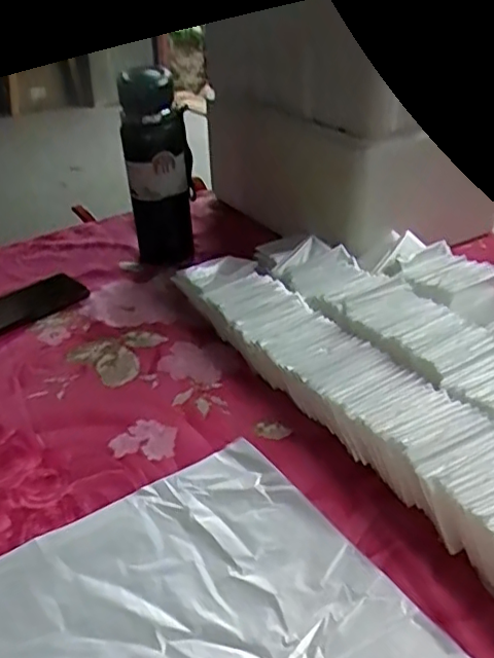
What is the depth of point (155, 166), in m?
0.72
